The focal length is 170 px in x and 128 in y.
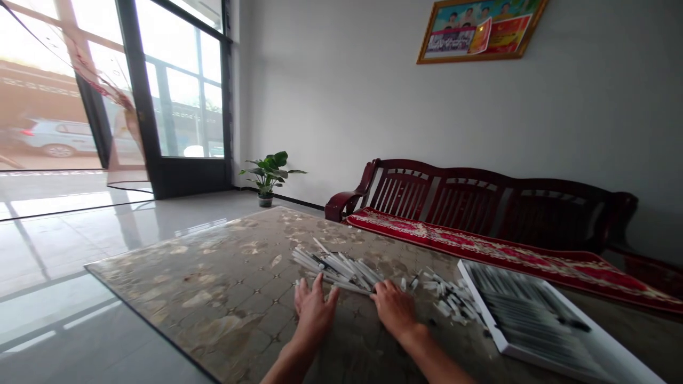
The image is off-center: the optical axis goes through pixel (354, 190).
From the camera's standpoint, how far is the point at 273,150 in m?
1.936

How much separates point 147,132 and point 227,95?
1.005 m

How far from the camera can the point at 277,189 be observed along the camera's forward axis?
1.845m

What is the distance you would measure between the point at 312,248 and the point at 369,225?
0.544 m

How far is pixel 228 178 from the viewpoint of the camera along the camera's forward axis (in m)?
2.397

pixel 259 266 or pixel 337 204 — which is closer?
pixel 259 266

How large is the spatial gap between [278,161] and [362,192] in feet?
3.398

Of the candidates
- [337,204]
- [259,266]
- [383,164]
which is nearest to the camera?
[259,266]

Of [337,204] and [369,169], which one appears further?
[369,169]

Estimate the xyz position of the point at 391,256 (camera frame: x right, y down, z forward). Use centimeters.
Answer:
(13.3, 31.5, 60.1)

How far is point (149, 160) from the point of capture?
1.625 m

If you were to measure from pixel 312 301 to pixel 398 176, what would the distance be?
135.7 centimetres

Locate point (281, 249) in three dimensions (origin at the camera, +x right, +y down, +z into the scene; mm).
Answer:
(-243, 263, 562)

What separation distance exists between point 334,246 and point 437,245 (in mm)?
656

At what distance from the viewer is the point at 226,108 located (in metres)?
2.075

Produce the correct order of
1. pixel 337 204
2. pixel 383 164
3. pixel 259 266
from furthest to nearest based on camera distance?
pixel 383 164 > pixel 337 204 > pixel 259 266

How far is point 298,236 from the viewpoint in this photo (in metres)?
0.654

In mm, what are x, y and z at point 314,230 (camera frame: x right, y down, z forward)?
(-169, 232, 715)

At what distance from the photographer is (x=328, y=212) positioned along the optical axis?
3.674ft

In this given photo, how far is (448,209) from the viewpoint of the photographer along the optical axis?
1.395 m

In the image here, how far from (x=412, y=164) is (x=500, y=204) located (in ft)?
2.579

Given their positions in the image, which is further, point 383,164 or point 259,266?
point 383,164

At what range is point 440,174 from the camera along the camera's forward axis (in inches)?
55.67
